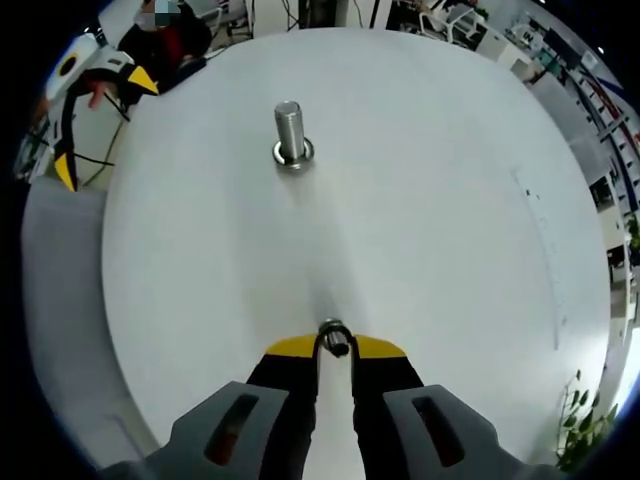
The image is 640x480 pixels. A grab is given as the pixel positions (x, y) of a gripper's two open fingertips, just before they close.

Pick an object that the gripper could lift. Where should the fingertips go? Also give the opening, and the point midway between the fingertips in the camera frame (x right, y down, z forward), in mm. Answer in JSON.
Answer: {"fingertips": [[267, 160], [312, 115]], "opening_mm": 58, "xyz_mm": [-28, -86, 149]}

